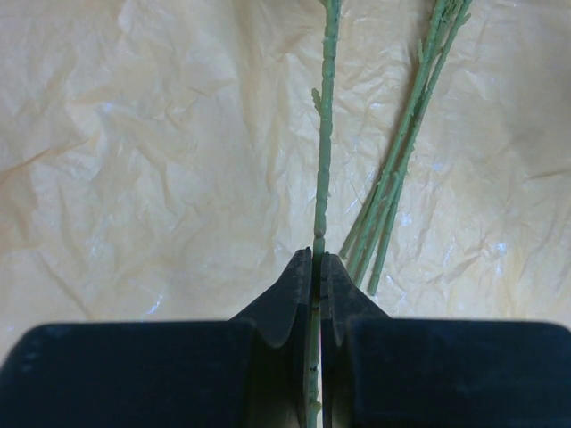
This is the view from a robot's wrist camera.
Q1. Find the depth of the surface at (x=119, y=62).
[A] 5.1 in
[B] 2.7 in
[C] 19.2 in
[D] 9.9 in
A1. D

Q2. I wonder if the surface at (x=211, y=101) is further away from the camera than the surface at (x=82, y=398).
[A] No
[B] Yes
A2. B

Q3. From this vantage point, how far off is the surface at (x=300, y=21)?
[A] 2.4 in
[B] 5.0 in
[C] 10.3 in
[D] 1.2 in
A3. C

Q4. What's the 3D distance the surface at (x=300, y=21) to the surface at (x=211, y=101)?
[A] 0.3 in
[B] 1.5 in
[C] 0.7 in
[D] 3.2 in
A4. D

